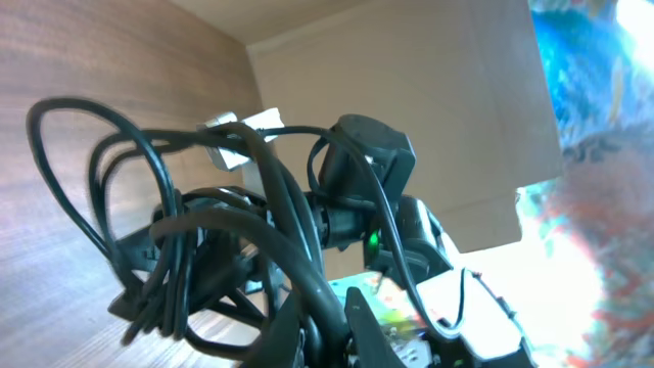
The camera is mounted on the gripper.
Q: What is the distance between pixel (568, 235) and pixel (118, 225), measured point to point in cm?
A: 242 cm
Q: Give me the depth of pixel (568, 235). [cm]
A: 205 cm
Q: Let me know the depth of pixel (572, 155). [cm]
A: 203 cm
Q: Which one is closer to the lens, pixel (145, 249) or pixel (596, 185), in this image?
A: pixel (145, 249)
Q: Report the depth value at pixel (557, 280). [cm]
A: 209 cm
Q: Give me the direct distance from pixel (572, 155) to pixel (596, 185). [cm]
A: 22 cm
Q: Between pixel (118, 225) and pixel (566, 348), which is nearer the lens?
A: pixel (118, 225)
